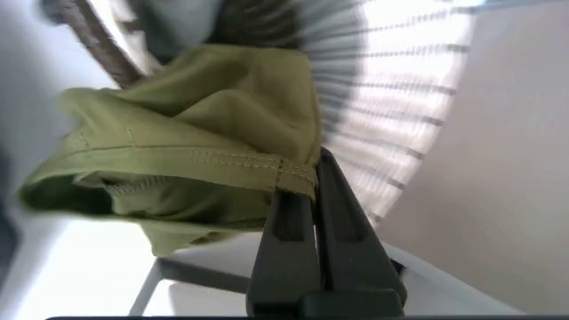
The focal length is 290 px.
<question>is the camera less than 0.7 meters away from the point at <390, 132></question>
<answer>yes</answer>
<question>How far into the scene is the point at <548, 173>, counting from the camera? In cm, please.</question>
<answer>64.6 centimeters</answer>
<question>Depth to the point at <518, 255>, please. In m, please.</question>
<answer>0.637 meters</answer>
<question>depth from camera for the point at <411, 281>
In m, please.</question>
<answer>0.928 meters</answer>
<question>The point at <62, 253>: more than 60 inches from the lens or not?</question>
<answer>no</answer>
